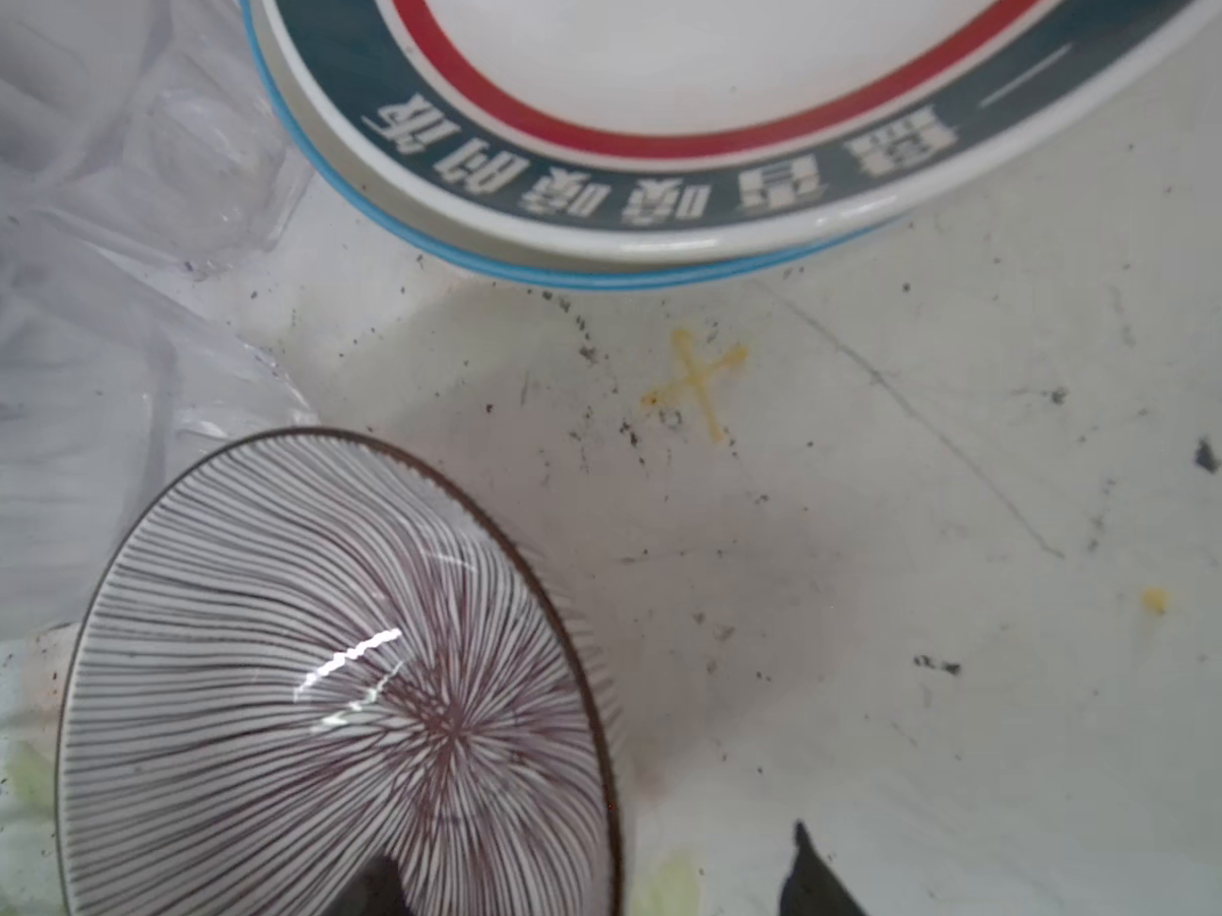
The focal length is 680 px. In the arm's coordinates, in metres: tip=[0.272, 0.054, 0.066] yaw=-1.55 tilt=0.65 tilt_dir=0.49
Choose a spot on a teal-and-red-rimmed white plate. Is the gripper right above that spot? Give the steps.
Teal-and-red-rimmed white plate: pixel (633, 72)
Where the gripper would land: (669, 781)
Error right in the picture ≈ 0.001 m
Error up in the picture ≈ 0.132 m
Picture right, in the arm's axes = (cos(yaw), sin(yaw)) = (cos(-1.55), sin(-1.55)) = (0.021, -1.000)
Picture up, in the arm's axes = (-sin(yaw), cos(yaw)) = (1.000, 0.021)
Move = error right · picture right + error up · picture up = 0.001 · (0.021, -1.000) + 0.132 · (1.000, 0.021) = (0.132, 0.002) m
Goal = tip + move = (0.272, 0.054) + (0.132, 0.002) = (0.404, 0.056) m
Length of the move = √(0.132² + 0.002²) = 0.132 m
Lined up (within 0.02 m)? 0.132 ≥ 0.02, so no
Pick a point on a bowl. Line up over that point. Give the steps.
Bowl: pixel (295, 605)
Where the gripper would land: (669, 781)
Error right in the picture ≈ -0.064 m
Error up in the picture ≈ 0.035 m
Picture right, in the arm's axes = (cos(yaw), sin(yaw)) = (cos(-1.55), sin(-1.55)) = (0.021, -1.000)
Picture up, in the arm's axes = (-sin(yaw), cos(yaw)) = (1.000, 0.021)
Move = error right · picture right + error up · picture up = -0.064 · (0.021, -1.000) + 0.035 · (1.000, 0.021) = (0.034, 0.065) m
Goal = tip + move = (0.272, 0.054) + (0.034, 0.065) = (0.306, 0.119) m
Length of the move = √(0.034² + 0.065²) = 0.073 m
Lined up before moving (within 0.02 m)? 0.073 ≥ 0.02, so no
